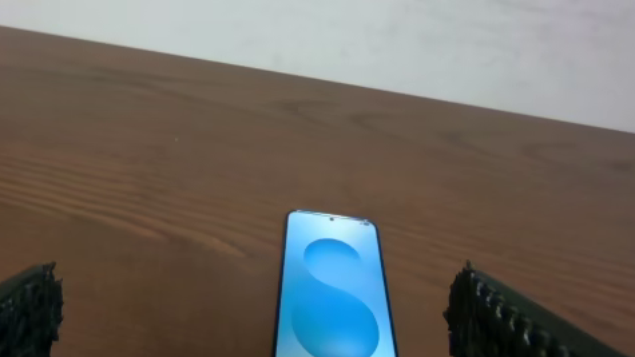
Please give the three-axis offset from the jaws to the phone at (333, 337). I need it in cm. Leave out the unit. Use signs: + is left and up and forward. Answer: [-4.6, -15.4, +11.3]
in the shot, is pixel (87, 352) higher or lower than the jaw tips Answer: lower
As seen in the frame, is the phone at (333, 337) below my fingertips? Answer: yes
